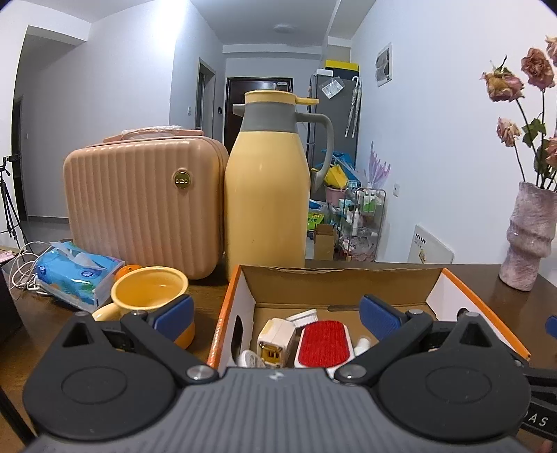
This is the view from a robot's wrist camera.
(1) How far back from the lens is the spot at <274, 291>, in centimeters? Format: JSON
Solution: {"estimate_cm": 36.8}
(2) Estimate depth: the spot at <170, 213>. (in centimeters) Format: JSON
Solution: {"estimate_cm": 37.3}
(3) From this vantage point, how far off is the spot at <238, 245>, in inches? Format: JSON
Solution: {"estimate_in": 15.8}
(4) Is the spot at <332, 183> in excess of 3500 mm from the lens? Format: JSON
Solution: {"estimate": false}
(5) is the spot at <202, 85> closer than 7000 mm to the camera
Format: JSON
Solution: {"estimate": true}
